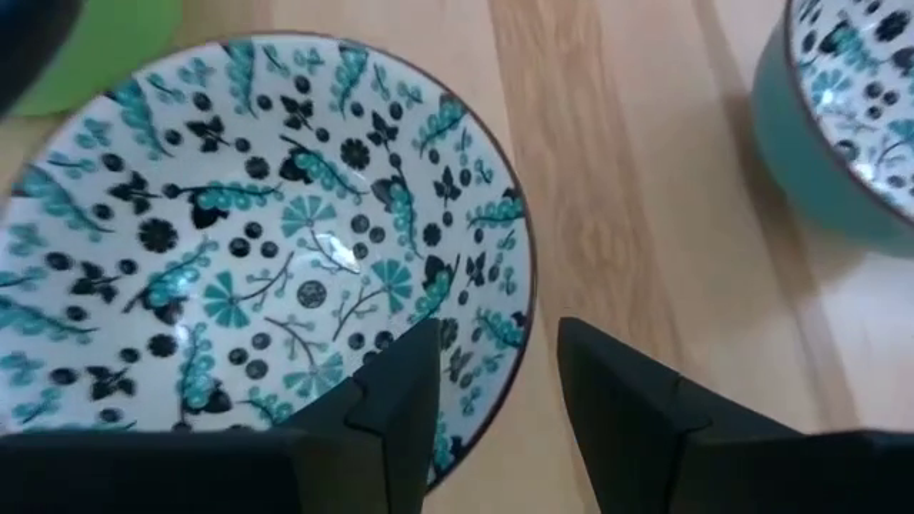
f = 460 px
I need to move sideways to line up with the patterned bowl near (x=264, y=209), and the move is 7 cm to the left.
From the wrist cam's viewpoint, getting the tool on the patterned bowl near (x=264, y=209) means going up.
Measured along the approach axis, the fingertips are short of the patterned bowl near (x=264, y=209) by 4 cm.
